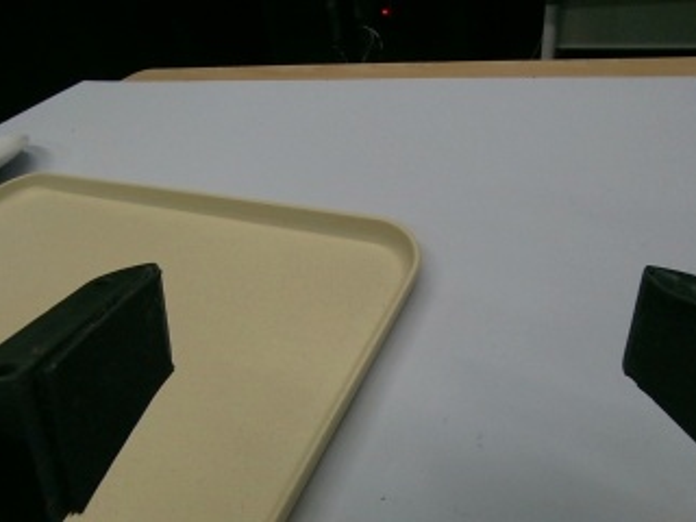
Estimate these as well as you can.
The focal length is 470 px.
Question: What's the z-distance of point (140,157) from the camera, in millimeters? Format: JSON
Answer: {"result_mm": 421}

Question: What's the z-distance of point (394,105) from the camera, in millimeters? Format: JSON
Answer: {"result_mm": 413}

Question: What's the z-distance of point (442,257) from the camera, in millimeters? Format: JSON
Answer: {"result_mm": 260}

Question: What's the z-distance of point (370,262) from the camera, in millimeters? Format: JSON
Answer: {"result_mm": 265}

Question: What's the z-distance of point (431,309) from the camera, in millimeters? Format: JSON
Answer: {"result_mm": 234}

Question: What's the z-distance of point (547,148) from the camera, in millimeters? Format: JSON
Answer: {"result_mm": 322}

